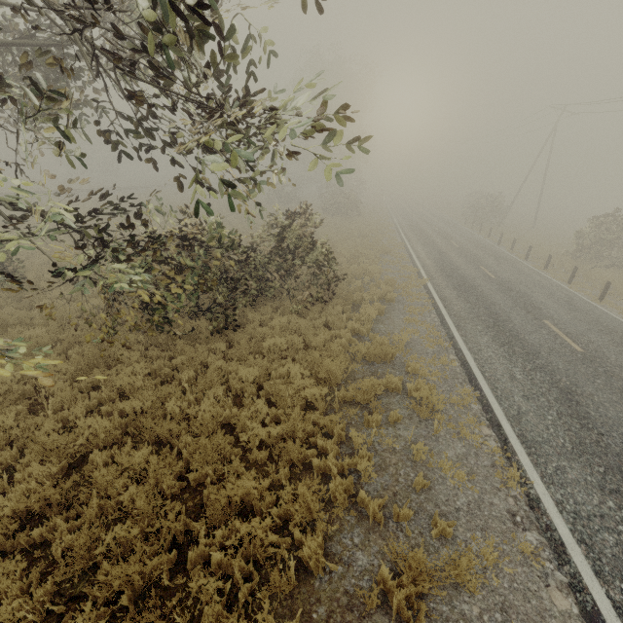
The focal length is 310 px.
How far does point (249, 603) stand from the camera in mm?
4004

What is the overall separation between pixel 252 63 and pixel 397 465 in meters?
6.82

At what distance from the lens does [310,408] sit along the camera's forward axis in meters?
7.29

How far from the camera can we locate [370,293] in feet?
42.3

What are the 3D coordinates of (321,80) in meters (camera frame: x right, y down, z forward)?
(0.10, -2.21, 2.98)

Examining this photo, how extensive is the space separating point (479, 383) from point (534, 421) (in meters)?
1.48

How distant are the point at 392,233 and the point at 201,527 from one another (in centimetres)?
2673

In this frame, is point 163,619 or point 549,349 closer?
point 163,619

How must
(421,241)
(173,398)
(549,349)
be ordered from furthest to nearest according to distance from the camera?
(421,241), (549,349), (173,398)

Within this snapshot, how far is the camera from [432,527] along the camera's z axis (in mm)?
4828

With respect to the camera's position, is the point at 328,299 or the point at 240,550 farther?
the point at 328,299

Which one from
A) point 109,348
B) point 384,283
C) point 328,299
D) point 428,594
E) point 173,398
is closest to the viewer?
point 428,594

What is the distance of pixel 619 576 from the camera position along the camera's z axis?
13.9ft

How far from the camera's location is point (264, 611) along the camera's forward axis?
3553 millimetres

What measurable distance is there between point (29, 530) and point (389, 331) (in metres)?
9.51

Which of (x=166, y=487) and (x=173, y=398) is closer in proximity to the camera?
(x=166, y=487)

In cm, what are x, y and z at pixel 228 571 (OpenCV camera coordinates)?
(-114, 356, 425)

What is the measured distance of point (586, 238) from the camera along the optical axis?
20.5 m

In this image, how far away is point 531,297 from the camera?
13977 millimetres

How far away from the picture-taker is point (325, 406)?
7.30 meters

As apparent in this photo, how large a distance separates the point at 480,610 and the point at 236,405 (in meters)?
5.34
